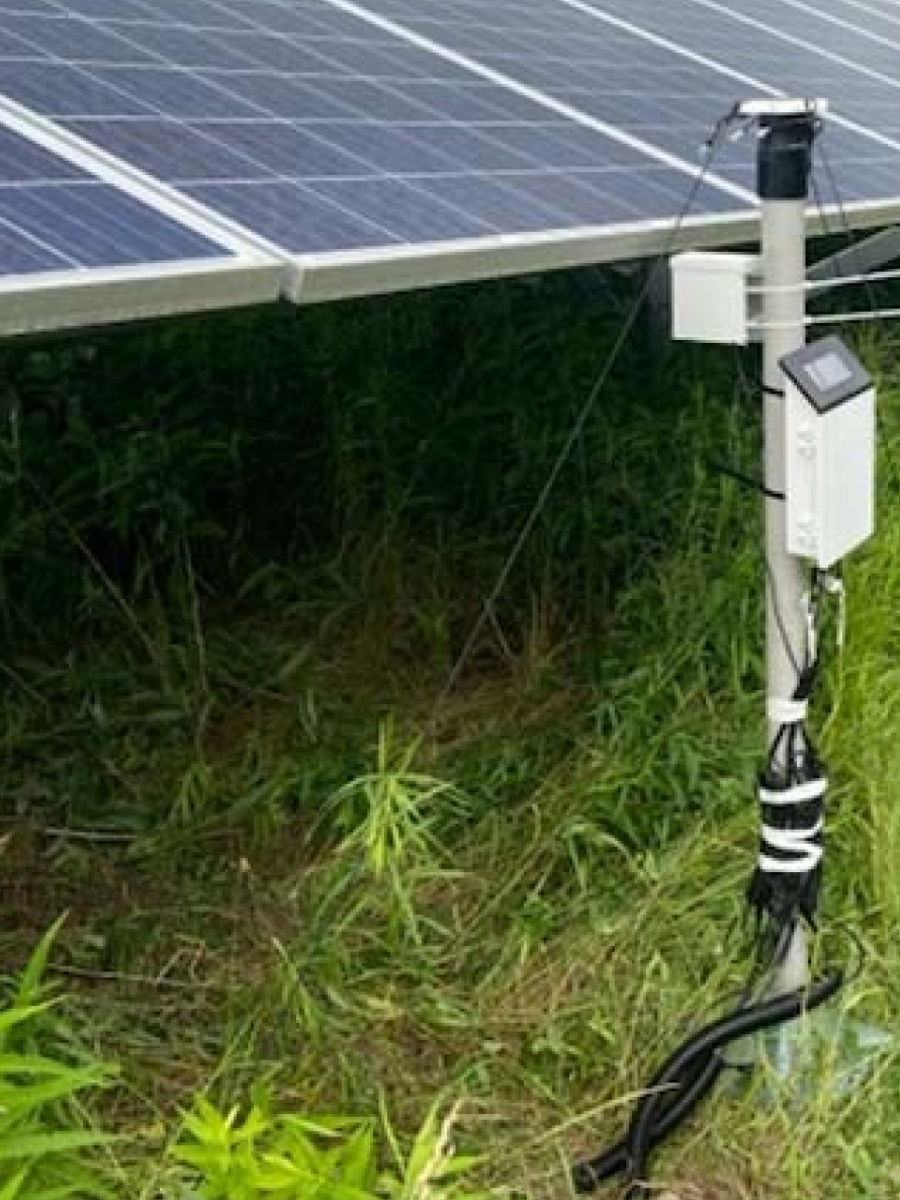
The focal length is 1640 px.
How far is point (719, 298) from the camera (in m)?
3.086
